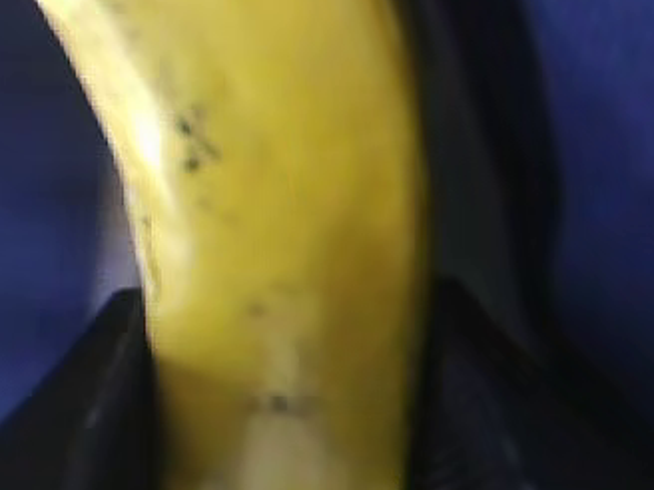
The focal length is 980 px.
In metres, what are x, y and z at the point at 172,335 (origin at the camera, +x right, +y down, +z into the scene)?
(-0.014, 0.008, 0.092)

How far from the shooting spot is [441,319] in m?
0.105

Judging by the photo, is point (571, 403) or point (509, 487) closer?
point (509, 487)

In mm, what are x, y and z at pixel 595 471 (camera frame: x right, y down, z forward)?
(21, 17, 80)

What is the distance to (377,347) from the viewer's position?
9.4cm

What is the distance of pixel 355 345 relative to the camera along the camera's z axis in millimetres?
93

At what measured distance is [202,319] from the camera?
3.54 inches

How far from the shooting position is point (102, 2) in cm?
7.8

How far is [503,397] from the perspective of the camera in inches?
3.56

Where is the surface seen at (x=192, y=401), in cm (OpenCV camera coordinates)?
(-1.3, 1.5, 9.4)

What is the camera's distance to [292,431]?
0.094 meters

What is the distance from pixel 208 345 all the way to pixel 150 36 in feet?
0.096

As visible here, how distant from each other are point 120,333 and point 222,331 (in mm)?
16

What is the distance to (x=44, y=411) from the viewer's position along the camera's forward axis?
3.44 inches

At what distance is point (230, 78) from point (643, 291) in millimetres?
39

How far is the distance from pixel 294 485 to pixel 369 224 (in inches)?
1.05

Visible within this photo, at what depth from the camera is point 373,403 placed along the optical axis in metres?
0.096

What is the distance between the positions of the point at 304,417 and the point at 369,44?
3.5 cm

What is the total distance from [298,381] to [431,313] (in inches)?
0.79
